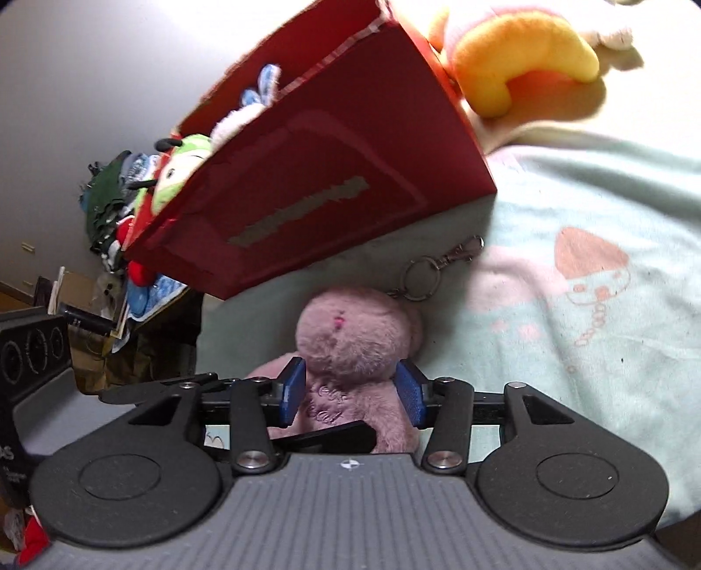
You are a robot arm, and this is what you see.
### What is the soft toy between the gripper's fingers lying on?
It is lying on a pale blue-green cloth with printed pictures.

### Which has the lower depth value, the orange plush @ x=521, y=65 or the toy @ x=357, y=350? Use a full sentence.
The nearer to the camera, of the orange plush @ x=521, y=65 and the toy @ x=357, y=350, is the toy.

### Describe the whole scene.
A black and grey gripper with blue fingertips is positioned around a pink plush toy on a cloth-covered surface. A dark red open box with more soft toys inside sits behind it, and a yellow-orange plush lies at the upper right. In the background on the left there is a plain wall and a jumble of clothes and other items.

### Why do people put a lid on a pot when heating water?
A lid keeps the heat in so the water boils faster.

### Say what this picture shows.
A robot gripper is reaching around a fuzzy pink soft toy with a metal key ring, near a red box holding other soft toys.

